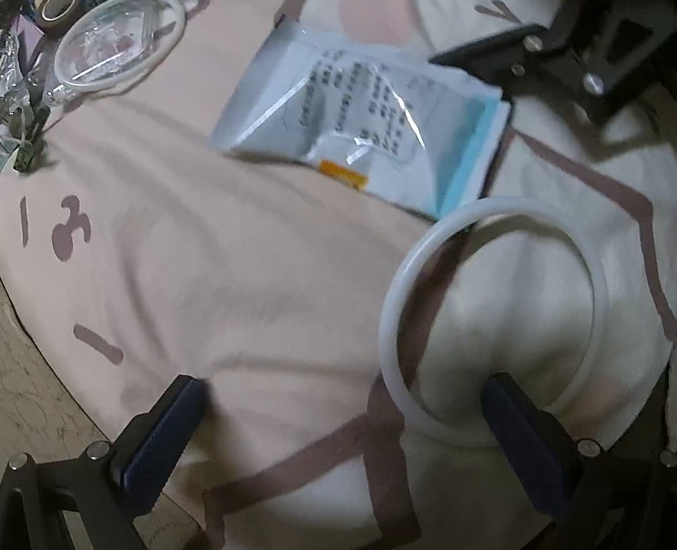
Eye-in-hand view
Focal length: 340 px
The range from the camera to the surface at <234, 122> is 114 millimeters.
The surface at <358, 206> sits 107 millimeters from the camera.
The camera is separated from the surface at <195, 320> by 108 millimeters.
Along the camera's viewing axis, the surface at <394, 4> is 117 millimeters out.
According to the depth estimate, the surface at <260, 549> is 96 millimeters from the camera.
